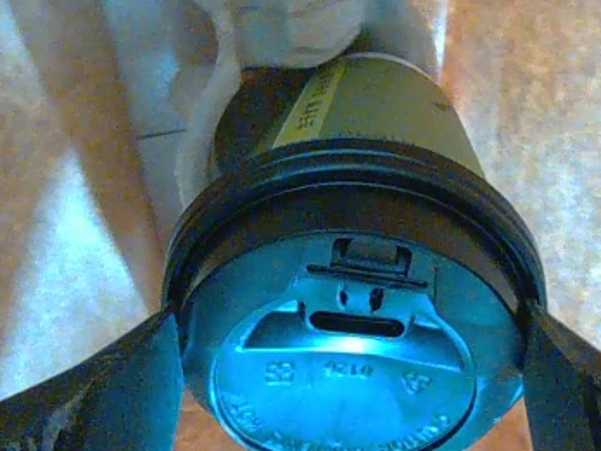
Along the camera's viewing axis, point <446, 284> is 5.1 inches out.
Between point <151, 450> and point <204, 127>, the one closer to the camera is point <151, 450>.
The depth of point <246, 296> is 5.2 inches.
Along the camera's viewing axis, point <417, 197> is 5.4 inches out.
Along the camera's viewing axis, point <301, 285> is 5.1 inches out.
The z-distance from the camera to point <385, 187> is 5.4 inches.
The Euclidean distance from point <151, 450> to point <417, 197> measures 2.7 inches.
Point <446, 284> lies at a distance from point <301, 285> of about 1.1 inches.
